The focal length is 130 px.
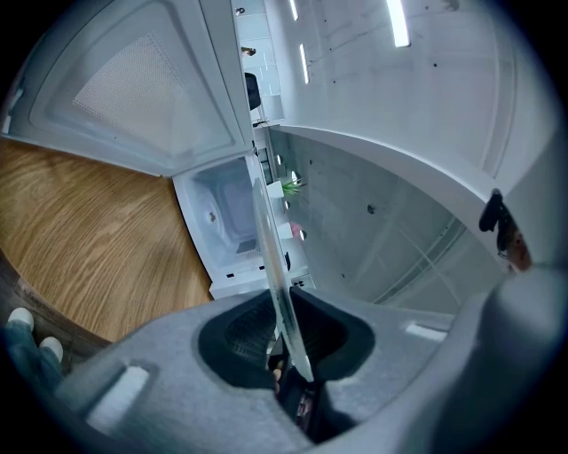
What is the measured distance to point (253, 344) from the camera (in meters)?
0.08

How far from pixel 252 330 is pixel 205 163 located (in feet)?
1.17

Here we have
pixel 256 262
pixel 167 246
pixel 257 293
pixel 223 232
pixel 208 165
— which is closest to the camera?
pixel 257 293

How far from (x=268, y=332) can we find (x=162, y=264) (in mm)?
270

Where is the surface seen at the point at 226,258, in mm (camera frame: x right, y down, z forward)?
(-189, 110, 416)

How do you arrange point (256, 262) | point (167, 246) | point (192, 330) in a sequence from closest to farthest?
point (192, 330)
point (167, 246)
point (256, 262)

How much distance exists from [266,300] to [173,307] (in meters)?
0.28

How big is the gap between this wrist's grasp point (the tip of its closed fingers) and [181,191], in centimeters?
36.6

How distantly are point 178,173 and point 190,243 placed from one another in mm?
194

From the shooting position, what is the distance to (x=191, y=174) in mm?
303

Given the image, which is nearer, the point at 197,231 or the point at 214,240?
the point at 197,231

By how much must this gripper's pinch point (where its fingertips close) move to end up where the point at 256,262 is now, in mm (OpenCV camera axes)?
(-90, 58, 272)

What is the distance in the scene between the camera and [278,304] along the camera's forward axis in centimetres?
10.0

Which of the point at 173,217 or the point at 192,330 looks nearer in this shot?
the point at 192,330

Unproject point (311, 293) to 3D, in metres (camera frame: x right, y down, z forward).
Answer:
(0.021, 0.052, 0.093)

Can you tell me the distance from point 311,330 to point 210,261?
0.37 metres

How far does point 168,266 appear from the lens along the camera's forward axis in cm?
23.4

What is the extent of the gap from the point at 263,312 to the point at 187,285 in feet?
1.03

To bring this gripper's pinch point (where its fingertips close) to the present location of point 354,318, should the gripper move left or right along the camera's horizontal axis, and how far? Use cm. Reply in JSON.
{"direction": "right", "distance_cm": 3.0}

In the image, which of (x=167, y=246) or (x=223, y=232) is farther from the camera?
(x=223, y=232)

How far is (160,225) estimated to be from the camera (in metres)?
0.23

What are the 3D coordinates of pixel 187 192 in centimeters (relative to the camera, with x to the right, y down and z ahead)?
(-25.7, -8.7, 30.8)

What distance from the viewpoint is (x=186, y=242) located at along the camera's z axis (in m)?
0.32

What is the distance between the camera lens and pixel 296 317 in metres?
0.10

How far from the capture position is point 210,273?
370 mm

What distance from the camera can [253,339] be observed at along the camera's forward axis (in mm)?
81

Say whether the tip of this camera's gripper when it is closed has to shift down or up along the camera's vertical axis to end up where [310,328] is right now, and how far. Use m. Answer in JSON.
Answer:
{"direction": "down", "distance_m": 0.024}
